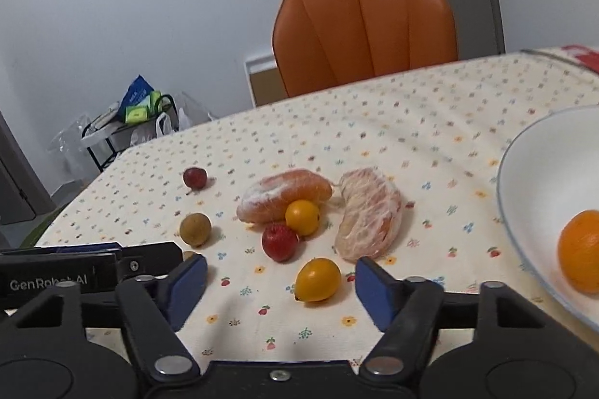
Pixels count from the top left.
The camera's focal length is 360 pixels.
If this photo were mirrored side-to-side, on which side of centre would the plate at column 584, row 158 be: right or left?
left
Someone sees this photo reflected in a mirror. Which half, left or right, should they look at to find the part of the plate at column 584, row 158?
left
